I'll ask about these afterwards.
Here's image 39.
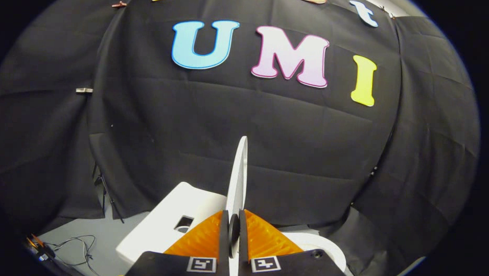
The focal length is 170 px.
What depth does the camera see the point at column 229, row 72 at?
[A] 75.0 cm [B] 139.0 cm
[A]
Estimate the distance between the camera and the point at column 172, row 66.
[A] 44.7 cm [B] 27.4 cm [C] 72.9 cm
[C]
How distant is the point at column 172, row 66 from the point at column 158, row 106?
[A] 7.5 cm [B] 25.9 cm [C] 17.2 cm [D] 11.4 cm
[B]
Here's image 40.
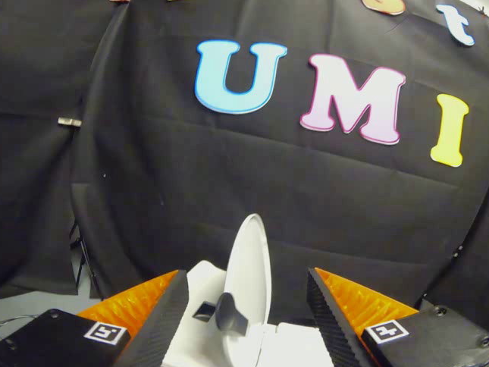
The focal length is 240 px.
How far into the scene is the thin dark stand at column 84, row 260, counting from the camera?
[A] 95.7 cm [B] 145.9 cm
[A]
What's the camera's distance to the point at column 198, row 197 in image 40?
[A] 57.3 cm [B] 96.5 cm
[B]
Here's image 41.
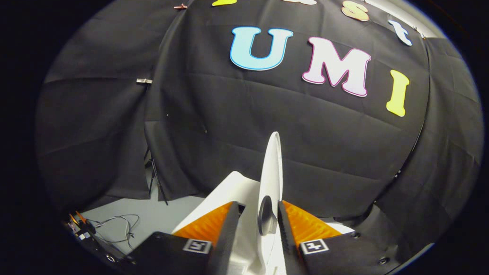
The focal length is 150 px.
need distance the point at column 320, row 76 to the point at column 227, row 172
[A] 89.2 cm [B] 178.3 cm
[A]
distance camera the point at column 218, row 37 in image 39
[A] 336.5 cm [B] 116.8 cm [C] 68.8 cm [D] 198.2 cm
[C]
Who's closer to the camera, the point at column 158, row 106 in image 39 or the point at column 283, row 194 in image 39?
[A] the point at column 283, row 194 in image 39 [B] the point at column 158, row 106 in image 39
[B]
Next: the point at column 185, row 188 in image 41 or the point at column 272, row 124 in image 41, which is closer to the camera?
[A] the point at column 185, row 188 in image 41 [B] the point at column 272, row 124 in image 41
[B]
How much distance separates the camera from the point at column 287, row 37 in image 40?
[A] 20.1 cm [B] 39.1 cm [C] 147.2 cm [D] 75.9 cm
[D]
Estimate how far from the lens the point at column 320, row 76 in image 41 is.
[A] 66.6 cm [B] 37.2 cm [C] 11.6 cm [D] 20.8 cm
[A]
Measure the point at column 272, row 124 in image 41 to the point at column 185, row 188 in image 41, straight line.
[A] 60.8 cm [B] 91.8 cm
[B]
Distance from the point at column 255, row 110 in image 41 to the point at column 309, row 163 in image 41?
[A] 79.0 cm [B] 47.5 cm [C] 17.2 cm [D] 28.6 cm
[B]
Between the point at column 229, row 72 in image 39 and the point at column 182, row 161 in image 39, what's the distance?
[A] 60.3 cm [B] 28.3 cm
[A]
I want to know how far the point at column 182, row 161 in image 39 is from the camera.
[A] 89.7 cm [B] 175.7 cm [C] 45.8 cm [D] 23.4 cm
[A]
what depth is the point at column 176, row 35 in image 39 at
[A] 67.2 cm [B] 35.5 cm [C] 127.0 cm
[A]
